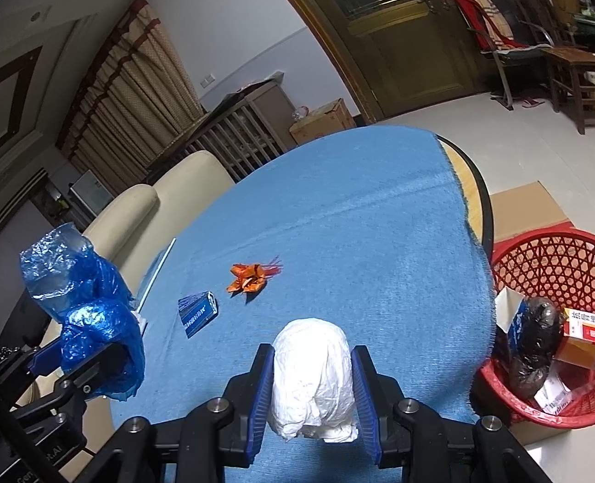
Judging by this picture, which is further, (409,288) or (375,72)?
(375,72)

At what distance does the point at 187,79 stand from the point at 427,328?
3286mm

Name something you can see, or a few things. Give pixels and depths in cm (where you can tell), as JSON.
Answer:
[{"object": "cardboard box", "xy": [524, 211], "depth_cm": 42.3}, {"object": "small blue packet", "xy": [197, 314], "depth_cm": 42.2}, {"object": "red mesh basket", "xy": [580, 275]}, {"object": "black bag", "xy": [534, 344], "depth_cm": 21.1}, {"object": "crumpled white paper wad", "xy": [311, 380], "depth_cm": 9.1}, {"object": "orange wrapper", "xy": [250, 276], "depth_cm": 40.0}]

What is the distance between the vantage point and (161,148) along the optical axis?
128.71 inches

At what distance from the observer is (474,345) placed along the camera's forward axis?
191 millimetres

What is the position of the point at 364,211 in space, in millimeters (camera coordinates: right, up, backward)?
(97, 44, -399)

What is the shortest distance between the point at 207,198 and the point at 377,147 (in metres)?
0.747

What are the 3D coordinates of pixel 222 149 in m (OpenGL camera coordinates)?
(-0.667, 0.833, -2.356)

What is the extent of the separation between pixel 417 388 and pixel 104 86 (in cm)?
418.3

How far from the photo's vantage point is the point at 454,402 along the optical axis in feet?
0.613

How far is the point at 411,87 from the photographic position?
2.198 metres

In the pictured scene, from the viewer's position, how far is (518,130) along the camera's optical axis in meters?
1.310

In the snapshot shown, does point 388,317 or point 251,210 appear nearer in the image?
point 388,317

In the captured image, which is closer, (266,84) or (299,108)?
(266,84)

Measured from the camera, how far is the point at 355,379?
0.303 ft

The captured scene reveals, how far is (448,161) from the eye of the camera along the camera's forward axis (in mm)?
379

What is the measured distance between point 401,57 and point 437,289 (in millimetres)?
2600

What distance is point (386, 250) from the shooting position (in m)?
0.315
